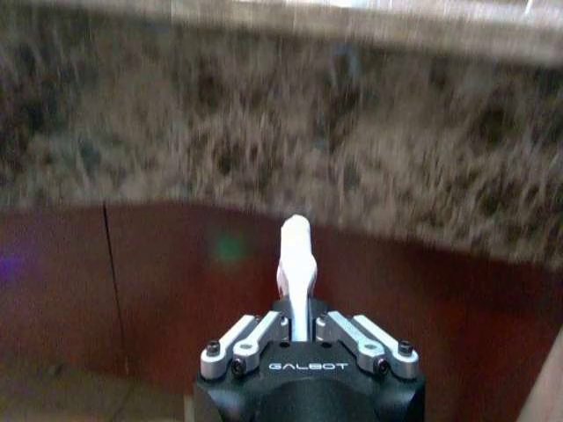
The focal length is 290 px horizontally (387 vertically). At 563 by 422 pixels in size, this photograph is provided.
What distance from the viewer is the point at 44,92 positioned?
338 millimetres

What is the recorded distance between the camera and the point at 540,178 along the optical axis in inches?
13.74

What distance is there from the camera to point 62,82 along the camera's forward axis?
13.42 inches

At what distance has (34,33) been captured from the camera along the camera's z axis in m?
0.317

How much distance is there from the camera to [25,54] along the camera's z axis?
0.321 meters

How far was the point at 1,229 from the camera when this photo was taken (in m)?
0.506

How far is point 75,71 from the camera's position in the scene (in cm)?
34.3
